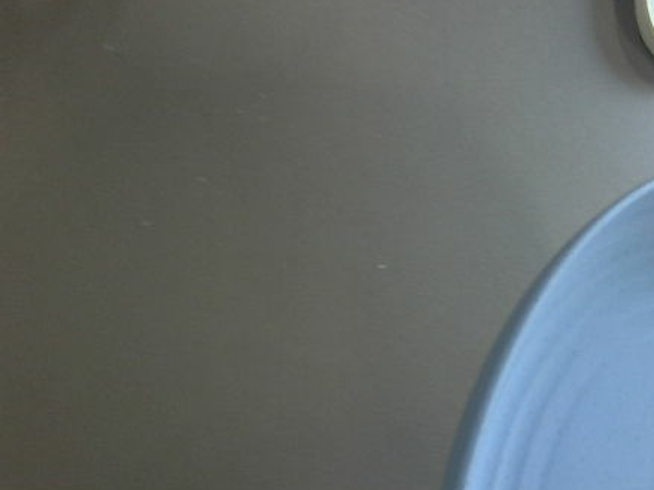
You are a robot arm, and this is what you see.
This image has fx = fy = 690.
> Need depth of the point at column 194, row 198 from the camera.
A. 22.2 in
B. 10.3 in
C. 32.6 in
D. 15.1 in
B.
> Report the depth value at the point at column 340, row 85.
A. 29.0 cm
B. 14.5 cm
A.
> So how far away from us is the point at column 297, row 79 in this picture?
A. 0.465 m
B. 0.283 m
B.
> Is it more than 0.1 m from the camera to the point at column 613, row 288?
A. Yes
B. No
A.
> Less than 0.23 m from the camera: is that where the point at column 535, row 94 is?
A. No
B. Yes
A.
